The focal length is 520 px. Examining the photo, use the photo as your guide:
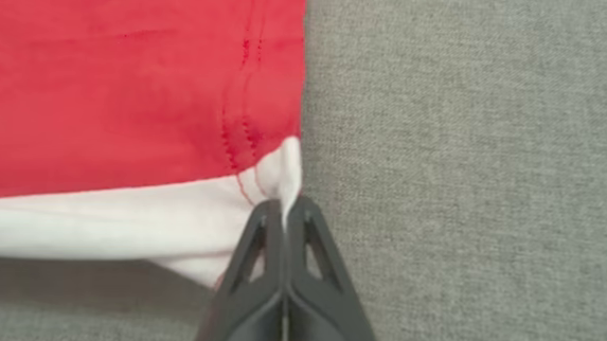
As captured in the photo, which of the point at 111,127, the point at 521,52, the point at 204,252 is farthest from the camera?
the point at 521,52

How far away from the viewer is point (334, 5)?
0.189 metres

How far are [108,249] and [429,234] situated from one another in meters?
0.082

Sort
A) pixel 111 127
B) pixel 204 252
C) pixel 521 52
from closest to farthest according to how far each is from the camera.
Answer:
pixel 204 252 < pixel 111 127 < pixel 521 52

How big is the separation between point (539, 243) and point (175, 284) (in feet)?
0.312

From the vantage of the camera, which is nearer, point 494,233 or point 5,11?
point 494,233

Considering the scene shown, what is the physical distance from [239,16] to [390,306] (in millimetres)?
101

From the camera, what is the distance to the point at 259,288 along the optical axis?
8.0 centimetres

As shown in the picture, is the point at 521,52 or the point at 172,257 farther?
the point at 521,52

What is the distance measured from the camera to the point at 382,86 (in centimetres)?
16.7

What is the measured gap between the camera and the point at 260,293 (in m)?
0.079

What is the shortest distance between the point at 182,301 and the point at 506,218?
0.088 metres

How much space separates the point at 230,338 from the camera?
7.0cm

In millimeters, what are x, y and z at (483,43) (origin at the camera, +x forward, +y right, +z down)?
(179, 60, -42)

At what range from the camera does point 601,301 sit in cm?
13.1

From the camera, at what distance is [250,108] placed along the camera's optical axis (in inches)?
5.37

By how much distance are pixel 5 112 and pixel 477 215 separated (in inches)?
5.43

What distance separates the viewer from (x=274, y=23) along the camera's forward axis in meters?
0.165

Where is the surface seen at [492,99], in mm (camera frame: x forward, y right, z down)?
(165, 58, -22)

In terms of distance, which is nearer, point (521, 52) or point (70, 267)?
point (70, 267)

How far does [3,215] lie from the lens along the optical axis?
0.127 meters

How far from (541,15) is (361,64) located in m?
0.069

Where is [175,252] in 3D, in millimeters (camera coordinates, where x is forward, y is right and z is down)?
(122, -30, 19)
